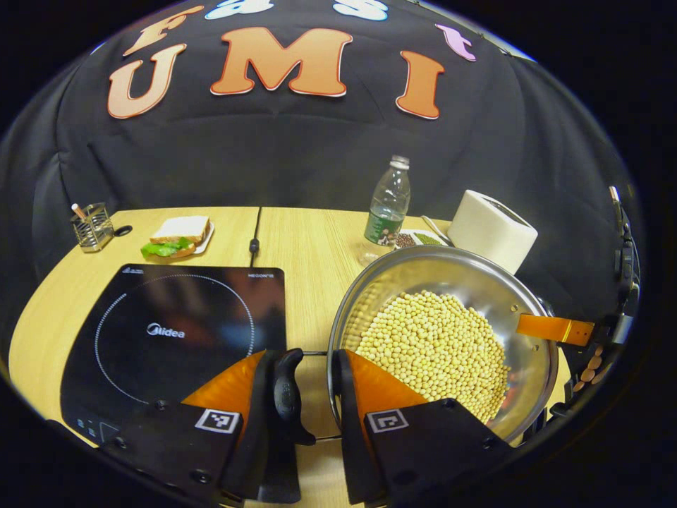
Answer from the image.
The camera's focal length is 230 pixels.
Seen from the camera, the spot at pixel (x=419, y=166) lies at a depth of 672 mm.
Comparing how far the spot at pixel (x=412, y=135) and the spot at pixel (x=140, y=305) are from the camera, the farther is the spot at pixel (x=412, y=135).
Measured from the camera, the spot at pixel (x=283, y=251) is 426 mm away.
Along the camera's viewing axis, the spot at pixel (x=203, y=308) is 222 mm out.
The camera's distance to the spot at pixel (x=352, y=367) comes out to 113 mm.
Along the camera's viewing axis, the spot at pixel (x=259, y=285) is 273 mm out.
